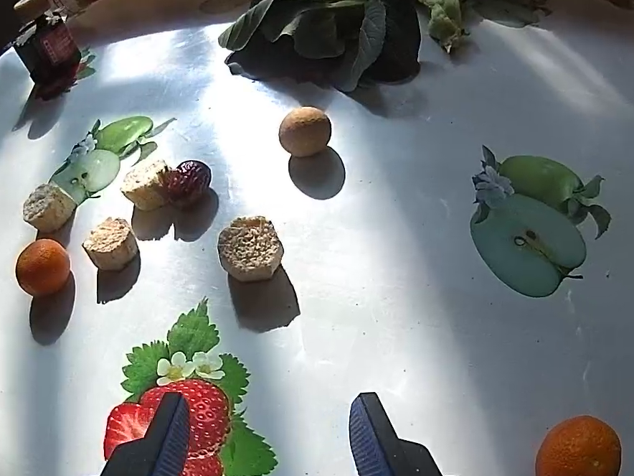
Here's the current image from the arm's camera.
- If the robot picked up the beige cake round at pixel 249,245, would it need to carry it left or right to reach the orange at pixel 41,264?
(A) left
(B) right
- A
- width of the beige cake round at pixel 249,245 more than 0.01 meters?
(A) No
(B) Yes
- B
